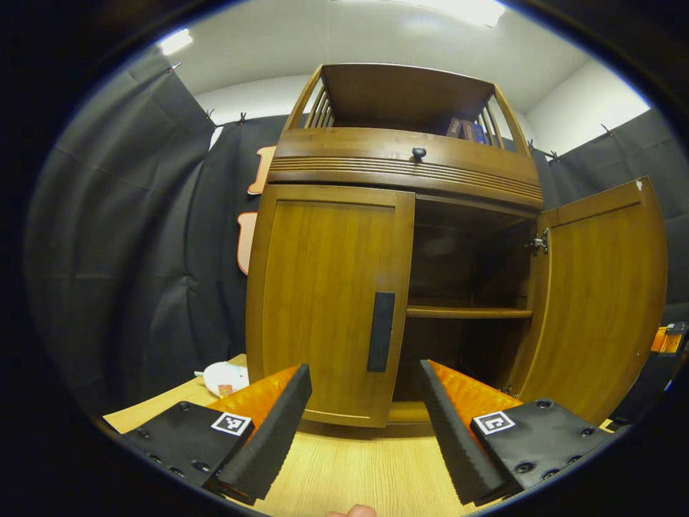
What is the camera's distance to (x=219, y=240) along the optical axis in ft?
3.301

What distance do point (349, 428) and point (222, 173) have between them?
1.298m

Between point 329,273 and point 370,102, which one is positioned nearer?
point 329,273

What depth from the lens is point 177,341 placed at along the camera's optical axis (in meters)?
0.780

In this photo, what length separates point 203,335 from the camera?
0.902 m

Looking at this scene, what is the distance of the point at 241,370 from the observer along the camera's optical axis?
1.777 feet

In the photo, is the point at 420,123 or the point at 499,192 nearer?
the point at 499,192

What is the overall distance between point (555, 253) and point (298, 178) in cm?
50.4

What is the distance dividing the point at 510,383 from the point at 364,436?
0.372 m

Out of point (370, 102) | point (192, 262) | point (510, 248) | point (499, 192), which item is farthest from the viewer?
point (192, 262)

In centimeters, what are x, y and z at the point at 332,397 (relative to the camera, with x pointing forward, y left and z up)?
(36.8, 3.0, -30.3)

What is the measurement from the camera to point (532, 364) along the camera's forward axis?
280 mm

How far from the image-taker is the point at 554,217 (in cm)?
28.5

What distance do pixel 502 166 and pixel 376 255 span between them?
1.141 ft

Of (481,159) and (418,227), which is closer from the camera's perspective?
(481,159)

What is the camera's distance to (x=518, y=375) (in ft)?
1.029

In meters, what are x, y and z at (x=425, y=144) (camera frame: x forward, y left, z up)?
(0.383, -0.156, 0.259)

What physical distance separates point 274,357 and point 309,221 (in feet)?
0.959

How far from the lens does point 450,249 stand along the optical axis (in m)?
0.717

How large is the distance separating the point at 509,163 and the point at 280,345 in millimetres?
625

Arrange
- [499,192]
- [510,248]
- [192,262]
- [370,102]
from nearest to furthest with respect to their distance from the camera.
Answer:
[499,192] → [510,248] → [370,102] → [192,262]

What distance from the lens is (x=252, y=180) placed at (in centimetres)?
97.0

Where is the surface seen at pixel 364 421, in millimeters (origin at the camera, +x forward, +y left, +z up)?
(356, -32, -378)
